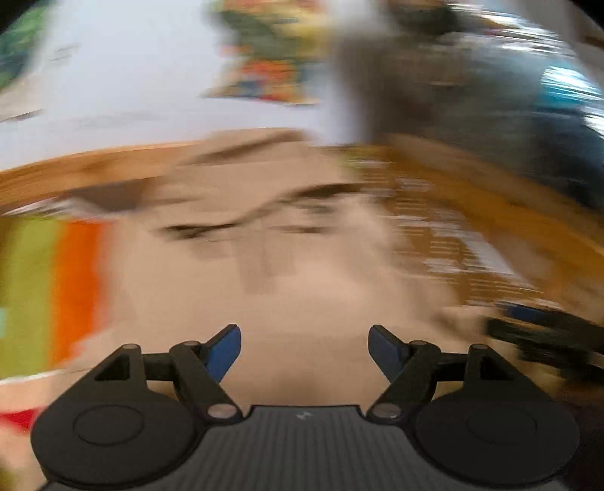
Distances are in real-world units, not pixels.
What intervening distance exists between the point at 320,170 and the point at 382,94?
1.156ft

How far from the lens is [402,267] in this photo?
34.9 cm

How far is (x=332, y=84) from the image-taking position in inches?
20.85

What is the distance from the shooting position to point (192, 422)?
2.07 inches

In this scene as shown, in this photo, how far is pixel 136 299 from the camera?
253mm

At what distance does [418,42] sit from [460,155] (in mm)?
267

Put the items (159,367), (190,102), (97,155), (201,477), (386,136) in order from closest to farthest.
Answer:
(201,477) < (159,367) < (97,155) < (190,102) < (386,136)

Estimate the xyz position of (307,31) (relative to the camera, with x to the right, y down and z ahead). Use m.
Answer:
(-0.001, -0.482, 0.442)

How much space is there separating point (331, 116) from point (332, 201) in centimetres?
26.9

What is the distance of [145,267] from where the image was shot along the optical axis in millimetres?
291

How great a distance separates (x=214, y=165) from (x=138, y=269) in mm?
196

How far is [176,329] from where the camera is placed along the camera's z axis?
9.61 inches

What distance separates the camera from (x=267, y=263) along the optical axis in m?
0.34

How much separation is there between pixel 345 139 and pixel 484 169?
0.32 m

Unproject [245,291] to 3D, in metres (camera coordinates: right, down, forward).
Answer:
(-0.066, 0.031, 0.297)

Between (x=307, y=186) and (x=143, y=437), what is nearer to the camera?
(x=143, y=437)

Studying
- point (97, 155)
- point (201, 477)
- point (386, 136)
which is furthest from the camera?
point (386, 136)

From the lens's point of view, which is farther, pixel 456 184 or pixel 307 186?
pixel 456 184

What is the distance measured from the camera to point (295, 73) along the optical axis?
483mm

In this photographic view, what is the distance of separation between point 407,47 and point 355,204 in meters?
0.42

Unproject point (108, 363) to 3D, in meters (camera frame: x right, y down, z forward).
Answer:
(-0.066, 0.033, 0.072)

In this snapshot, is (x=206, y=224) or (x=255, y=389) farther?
(x=206, y=224)

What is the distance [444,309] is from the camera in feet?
1.00
